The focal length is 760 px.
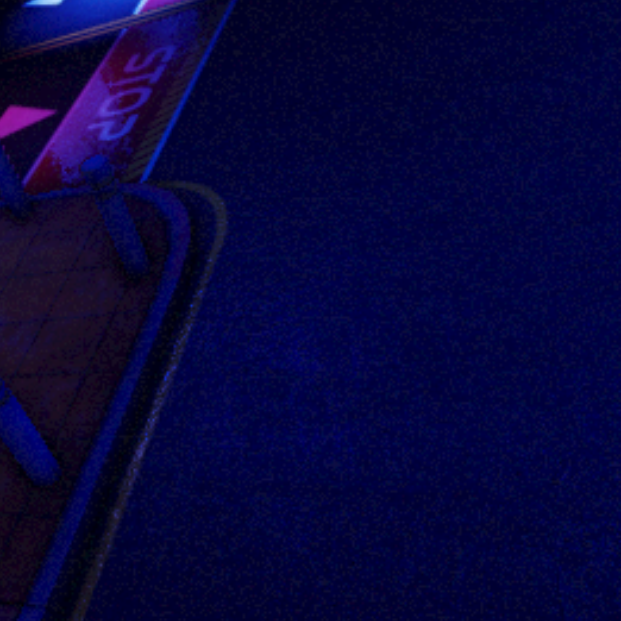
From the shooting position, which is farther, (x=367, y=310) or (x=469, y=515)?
(x=367, y=310)

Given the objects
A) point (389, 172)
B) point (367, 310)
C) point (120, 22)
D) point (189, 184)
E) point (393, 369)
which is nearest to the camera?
point (393, 369)

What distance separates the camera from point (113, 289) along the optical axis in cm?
664

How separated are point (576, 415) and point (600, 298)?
103cm

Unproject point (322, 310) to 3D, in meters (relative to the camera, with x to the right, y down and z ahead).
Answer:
(0.05, 0.04, 6.11)

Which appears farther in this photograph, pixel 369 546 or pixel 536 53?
pixel 536 53

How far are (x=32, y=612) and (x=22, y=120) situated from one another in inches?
328

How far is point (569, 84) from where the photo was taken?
25.5 feet

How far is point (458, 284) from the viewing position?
602 centimetres

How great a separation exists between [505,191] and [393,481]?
295cm

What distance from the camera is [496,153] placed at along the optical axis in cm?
722

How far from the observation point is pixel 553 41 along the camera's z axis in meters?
8.45

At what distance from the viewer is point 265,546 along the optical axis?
4.49m

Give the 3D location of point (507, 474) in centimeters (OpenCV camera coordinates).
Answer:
(109, 97, 463)

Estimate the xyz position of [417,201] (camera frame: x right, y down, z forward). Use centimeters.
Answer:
(80, -83, 695)

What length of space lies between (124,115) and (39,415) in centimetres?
541

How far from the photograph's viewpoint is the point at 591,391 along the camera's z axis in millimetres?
5002

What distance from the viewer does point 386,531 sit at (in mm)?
4446

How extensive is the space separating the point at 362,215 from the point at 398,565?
3472 millimetres

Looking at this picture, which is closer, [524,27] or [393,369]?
[393,369]

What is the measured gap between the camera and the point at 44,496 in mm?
4879

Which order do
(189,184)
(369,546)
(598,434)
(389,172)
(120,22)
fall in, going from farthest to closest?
1. (120,22)
2. (189,184)
3. (389,172)
4. (598,434)
5. (369,546)

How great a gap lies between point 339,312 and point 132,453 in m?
1.90
